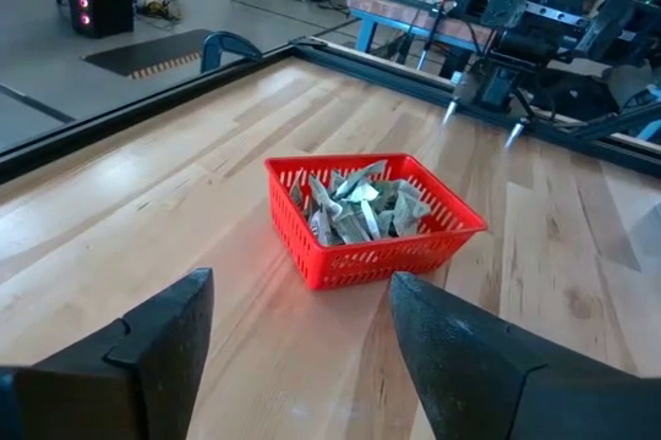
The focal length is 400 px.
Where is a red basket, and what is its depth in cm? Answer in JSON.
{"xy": [336, 267], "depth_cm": 28.1}
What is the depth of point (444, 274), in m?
0.340
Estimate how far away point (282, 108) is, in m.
0.557
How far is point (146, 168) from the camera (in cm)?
38.7
